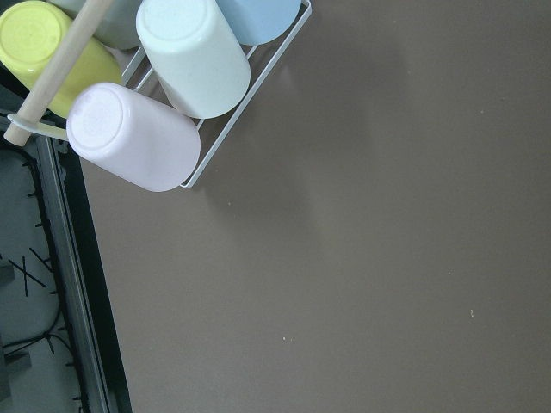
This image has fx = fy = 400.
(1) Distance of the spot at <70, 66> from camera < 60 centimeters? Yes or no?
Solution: Yes.
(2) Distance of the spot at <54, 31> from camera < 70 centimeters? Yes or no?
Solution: Yes.
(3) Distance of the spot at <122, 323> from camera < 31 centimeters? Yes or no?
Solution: No.
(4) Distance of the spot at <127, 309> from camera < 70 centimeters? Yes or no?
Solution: Yes.
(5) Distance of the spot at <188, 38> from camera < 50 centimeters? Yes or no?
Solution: Yes.
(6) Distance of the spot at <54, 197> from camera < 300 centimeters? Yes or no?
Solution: Yes.
